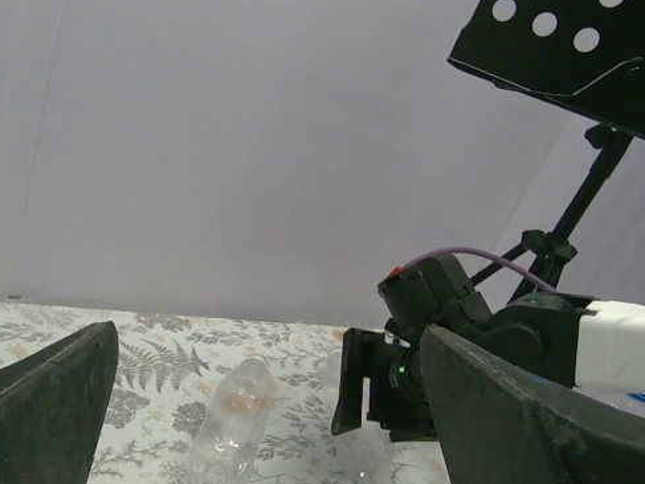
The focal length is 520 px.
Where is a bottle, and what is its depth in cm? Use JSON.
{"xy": [221, 456], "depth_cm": 54.5}
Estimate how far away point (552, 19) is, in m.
0.51
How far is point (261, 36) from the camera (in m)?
0.62
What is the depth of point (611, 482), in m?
0.07
